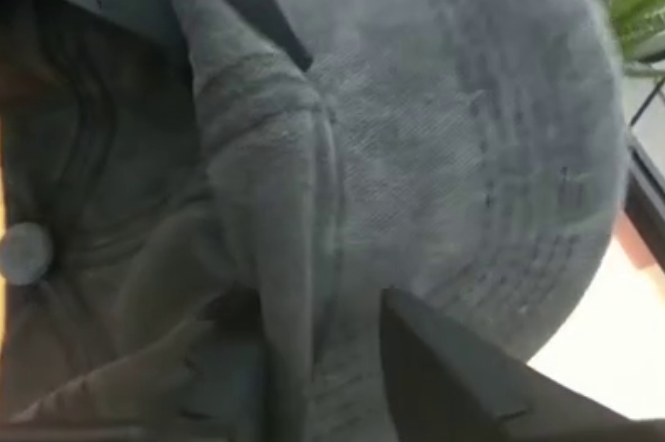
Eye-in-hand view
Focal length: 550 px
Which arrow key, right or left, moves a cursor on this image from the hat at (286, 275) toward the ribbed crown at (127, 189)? Left.
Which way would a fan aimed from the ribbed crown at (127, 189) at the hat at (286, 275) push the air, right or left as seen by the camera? Right.
